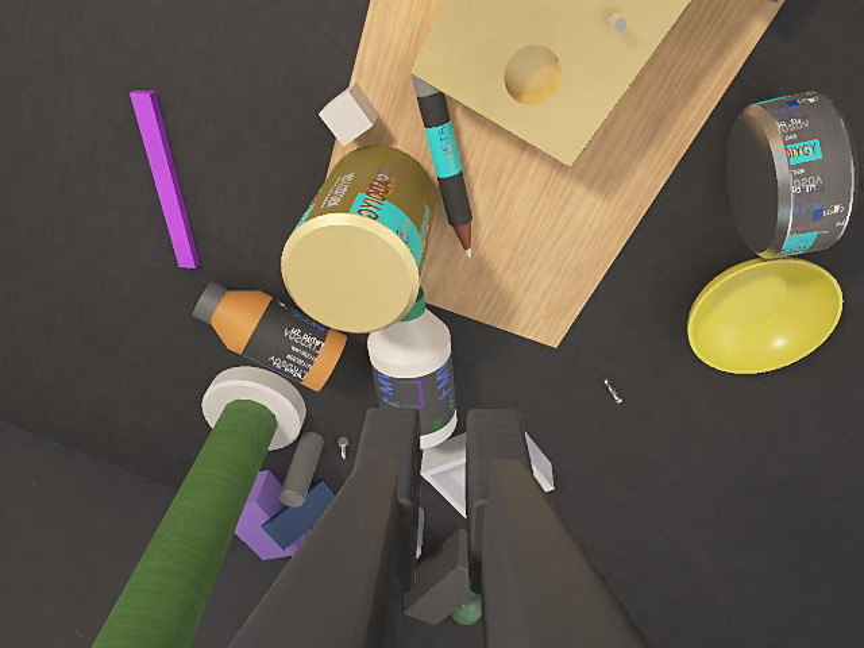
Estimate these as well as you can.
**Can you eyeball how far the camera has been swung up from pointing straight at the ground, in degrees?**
around 37 degrees

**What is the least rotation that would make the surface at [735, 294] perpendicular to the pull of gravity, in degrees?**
around 0 degrees

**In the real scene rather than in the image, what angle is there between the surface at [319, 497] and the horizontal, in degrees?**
around 39 degrees

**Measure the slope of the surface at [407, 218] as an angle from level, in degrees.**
around 90 degrees

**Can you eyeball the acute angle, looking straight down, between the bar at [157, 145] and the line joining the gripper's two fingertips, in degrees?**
around 88 degrees

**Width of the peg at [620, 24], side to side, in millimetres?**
around 5 millimeters

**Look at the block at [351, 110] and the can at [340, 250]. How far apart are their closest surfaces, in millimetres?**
around 8 millimeters

